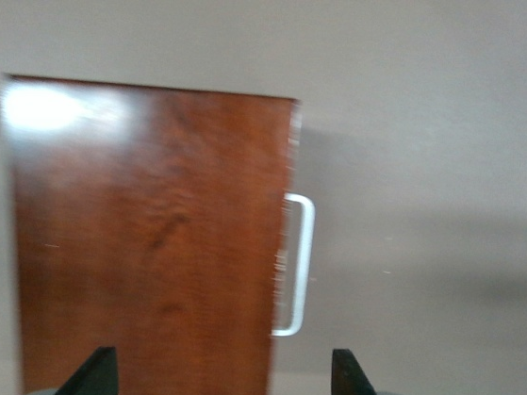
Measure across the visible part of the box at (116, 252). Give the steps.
True size ~ 25.1 cm
Endpoints: (16, 247), (280, 262)
Apparent size = sqrt((280 - 16)**2 + (262 - 247)**2) = 264 px
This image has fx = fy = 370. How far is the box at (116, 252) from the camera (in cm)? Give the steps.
Depth = focal length * true size / apparent size = 370 * 25.1 / 264 = 35.2 cm
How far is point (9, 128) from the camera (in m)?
0.32
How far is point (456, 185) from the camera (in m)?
0.56
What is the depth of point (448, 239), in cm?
57.9
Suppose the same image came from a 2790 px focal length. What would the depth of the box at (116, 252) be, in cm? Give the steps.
Depth = focal length * true size / apparent size = 2790 * 25.1 / 264 = 265.3 cm
